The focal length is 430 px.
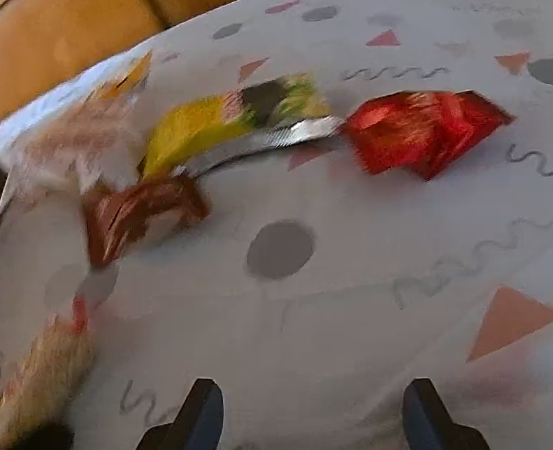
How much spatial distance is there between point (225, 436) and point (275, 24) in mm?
342

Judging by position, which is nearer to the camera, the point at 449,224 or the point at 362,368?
the point at 362,368

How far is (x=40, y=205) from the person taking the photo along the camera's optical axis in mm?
300

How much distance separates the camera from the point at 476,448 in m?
0.077

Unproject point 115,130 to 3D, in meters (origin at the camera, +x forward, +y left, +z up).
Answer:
(0.236, 0.094, 0.057)

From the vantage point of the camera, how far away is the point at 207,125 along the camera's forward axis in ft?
0.723

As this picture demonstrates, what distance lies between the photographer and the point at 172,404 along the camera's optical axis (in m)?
0.146

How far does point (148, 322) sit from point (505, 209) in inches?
6.11

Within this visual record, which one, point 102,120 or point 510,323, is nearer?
point 510,323

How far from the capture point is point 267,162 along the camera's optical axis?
22.3 cm

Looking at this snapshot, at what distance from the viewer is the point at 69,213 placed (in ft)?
0.890

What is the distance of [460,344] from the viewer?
12.2cm

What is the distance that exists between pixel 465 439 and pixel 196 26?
47.7 cm

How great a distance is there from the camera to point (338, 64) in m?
0.273

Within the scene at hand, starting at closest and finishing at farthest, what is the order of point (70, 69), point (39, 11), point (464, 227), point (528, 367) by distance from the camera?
point (528, 367), point (464, 227), point (39, 11), point (70, 69)

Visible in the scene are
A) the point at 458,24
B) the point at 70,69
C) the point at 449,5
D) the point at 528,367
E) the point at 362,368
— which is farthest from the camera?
the point at 70,69

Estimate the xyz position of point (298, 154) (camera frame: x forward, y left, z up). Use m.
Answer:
(0.218, -0.011, 0.036)

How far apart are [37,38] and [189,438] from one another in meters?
0.637

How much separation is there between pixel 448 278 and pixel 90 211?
6.49 inches

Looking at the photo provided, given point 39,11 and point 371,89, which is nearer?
point 371,89

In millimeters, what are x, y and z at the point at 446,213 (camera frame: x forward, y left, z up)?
(159, -66, 6)

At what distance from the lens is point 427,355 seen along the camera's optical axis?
124 millimetres

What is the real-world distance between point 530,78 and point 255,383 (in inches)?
8.28
